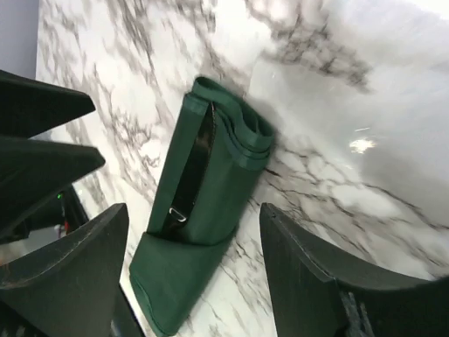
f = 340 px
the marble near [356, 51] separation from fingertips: 11 cm
